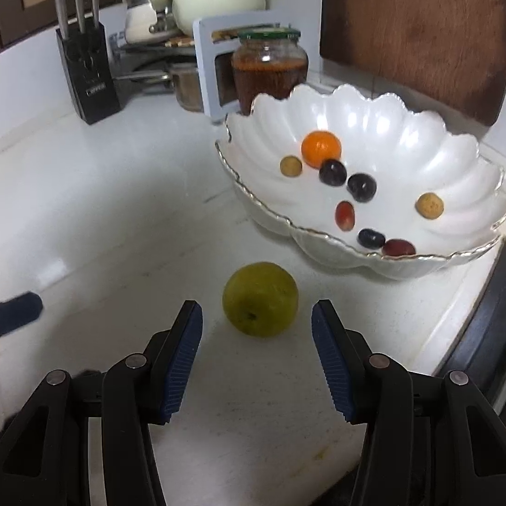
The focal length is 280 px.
**Question:** After exchanging the two side halves of this picture, would the left half contain the part of the white scalloped bowl at (410, 153)?
**Answer:** yes

**Question:** Suppose you trimmed away the right half of the picture. Would most of the white scalloped bowl at (410, 153) remain?
**Answer:** no

